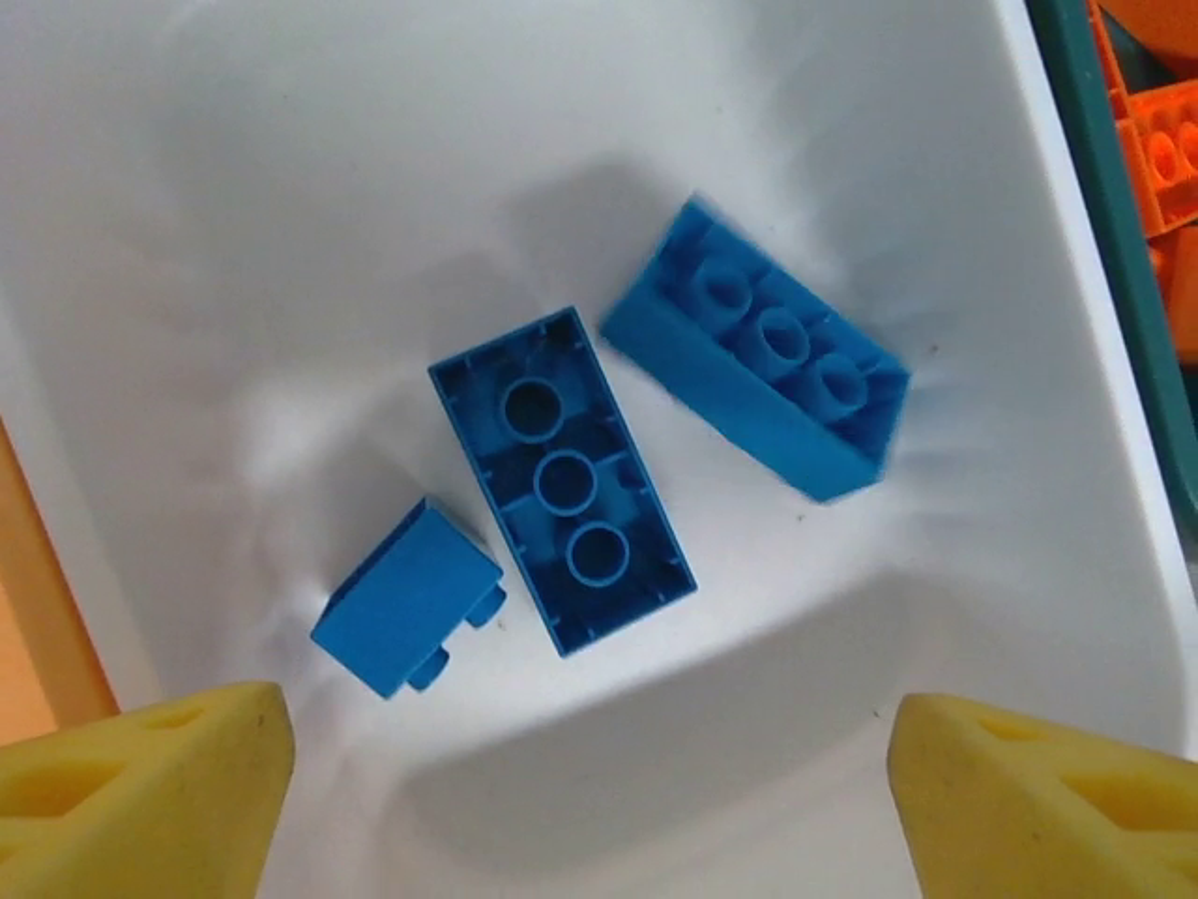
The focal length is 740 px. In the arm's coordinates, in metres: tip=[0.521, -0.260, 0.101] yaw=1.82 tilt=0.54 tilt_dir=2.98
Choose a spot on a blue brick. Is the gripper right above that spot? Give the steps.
Blue brick: pixel (425, 581)
Spot straight below the gripper: (516, 620)
Gap right in the picture: about -0.020 m
Gap up in the picture: about 0.013 m
Picture right, in the arm's axes = (cos(yaw), sin(yaw)) = (cos(1.82), sin(1.82)) = (-0.247, 0.969)
Picture up, in the arm's axes = (-sin(yaw), cos(yaw)) = (-0.969, -0.247)
Move = gap right * picture right + gap up * picture up = -0.020 * (-0.247, 0.969) + 0.013 * (-0.969, -0.247) = (-0.008, -0.023) m
Target = tip + move = (0.521, -0.260) + (-0.008, -0.023) = (0.513, -0.283) m
Length of the move = sqrt((-0.008)^2 + (-0.023)^2) = 0.024 m
Lined up (within 0.02 m)? 0.024 >= 0.02, so no
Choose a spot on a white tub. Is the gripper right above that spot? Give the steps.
White tub: pixel (272, 205)
Spot straight below the gripper: (516, 620)
Gap right in the picture: about -0.052 m
Gap up in the picture: about 0.089 m
Picture right, in the arm's axes = (cos(yaw), sin(yaw)) = (cos(1.82), sin(1.82)) = (-0.247, 0.969)
Picture up, in the arm's axes = (-sin(yaw), cos(yaw)) = (-0.969, -0.247)
Move = gap right * picture right + gap up * picture up = -0.052 * (-0.247, 0.969) + 0.089 * (-0.969, -0.247) = (-0.073, -0.072) m
Target = tip + move = (0.521, -0.260) + (-0.073, -0.072) = (0.448, -0.332) m
Length of the move = sqrt((-0.073)^2 + (-0.072)^2) = 0.103 m
Lined up (within 0.02 m)? 0.103 >= 0.02, so no
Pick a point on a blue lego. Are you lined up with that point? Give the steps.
Blue lego: pixel (530, 403)
Spot straight below the gripper: (516, 620)
Gap right in the picture: about 0.000 m
Gap up in the picture: about 0.046 m
Picture right, in the arm's axes = (cos(yaw), sin(yaw)) = (cos(1.82), sin(1.82)) = (-0.247, 0.969)
Picture up, in the arm's axes = (-sin(yaw), cos(yaw)) = (-0.969, -0.247)
Move = gap right * picture right + gap up * picture up = 0.000 * (-0.247, 0.969) + 0.046 * (-0.969, -0.247) = (-0.045, -0.011) m
Target = tip + move = (0.521, -0.260) + (-0.045, -0.011) = (0.476, -0.271) m
Length of the move = sqrt((-0.045)^2 + (-0.011)^2) = 0.046 m
Lined up (within 0.02 m)? 0.046 >= 0.02, so no
